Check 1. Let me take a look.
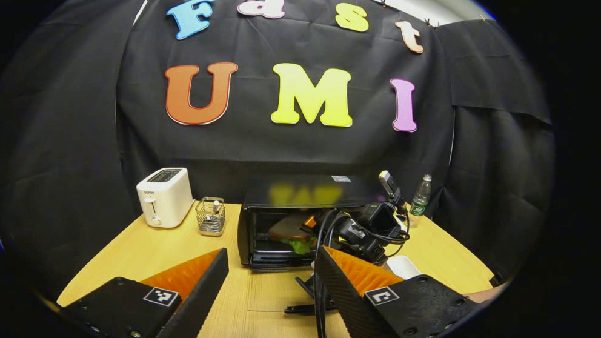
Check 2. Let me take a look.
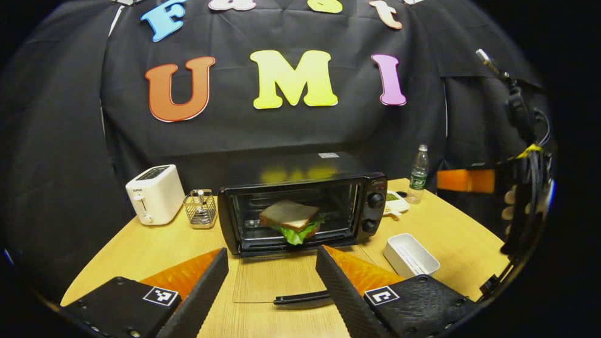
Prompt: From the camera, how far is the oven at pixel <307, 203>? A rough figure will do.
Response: The z-distance from the camera to the oven at pixel <307, 203> is 46 centimetres.

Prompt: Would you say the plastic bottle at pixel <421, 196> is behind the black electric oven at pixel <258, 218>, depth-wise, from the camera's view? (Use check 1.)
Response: yes

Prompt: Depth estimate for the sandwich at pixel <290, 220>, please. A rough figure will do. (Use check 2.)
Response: The camera depth at the sandwich at pixel <290, 220> is 37 centimetres.

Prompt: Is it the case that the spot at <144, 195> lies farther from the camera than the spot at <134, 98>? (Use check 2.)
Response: no

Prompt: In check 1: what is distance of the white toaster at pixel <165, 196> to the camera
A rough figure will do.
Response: The white toaster at pixel <165, 196> appears at a camera distance of 41 centimetres.

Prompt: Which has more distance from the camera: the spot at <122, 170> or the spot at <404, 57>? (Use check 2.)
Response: Of the two, the spot at <404, 57> and the spot at <122, 170>, the farther is the spot at <404, 57>.

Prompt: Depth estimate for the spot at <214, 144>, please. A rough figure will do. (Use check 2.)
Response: The spot at <214, 144> is at a depth of 65 centimetres.

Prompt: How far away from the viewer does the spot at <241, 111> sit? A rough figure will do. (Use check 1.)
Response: The camera's distance to the spot at <241, 111> comes out to 65 centimetres.

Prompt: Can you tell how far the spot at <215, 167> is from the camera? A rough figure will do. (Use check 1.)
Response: In camera coordinates, the spot at <215, 167> has a depth of 67 centimetres.

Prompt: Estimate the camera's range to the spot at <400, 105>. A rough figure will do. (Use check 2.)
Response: The depth of the spot at <400, 105> is 76 centimetres.

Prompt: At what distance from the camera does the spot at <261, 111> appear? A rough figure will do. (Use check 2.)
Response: The distance from the camera to the spot at <261, 111> is 66 centimetres.

